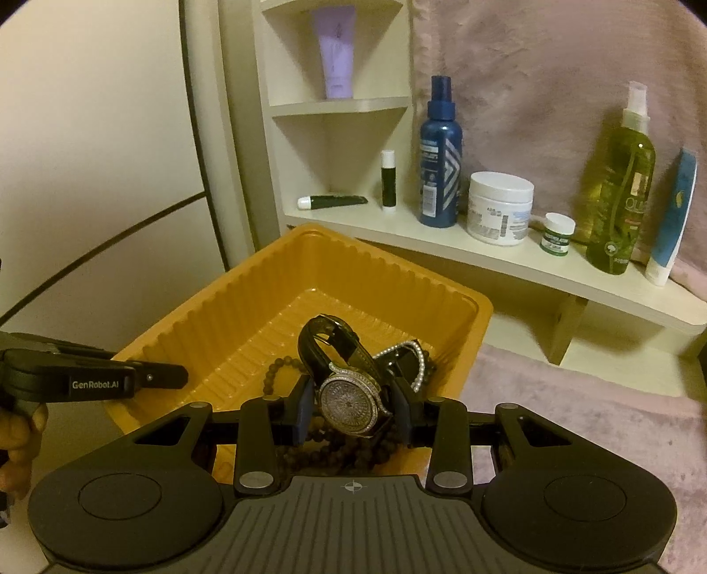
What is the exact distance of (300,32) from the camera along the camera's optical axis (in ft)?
0.933

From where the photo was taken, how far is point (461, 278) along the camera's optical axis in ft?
1.313

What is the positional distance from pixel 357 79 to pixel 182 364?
355mm

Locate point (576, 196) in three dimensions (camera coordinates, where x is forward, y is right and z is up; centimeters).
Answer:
(26.2, 22.6, 10.7)

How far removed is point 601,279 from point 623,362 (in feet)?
0.427

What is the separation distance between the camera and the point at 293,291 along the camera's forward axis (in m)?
0.348

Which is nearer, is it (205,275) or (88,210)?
(88,210)

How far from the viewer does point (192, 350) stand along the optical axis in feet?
0.828

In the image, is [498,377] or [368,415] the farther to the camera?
[498,377]

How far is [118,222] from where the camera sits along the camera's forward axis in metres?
0.380

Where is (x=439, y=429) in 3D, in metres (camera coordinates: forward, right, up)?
(0.077, 0.022, -0.032)

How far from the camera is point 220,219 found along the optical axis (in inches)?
21.05

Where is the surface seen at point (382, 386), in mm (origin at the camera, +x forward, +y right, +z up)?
(131, 12, -34)

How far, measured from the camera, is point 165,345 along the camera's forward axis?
8.86 inches

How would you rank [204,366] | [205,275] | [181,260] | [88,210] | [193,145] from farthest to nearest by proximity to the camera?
[205,275], [181,260], [193,145], [88,210], [204,366]

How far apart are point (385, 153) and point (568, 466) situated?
13.01 inches

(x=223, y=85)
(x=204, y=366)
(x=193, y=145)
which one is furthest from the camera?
(x=193, y=145)

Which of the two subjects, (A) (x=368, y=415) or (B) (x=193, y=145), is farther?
(B) (x=193, y=145)

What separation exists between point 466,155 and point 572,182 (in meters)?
0.114

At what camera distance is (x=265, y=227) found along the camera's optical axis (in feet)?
1.812

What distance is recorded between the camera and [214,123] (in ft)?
1.373

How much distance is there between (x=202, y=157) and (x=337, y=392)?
499 mm
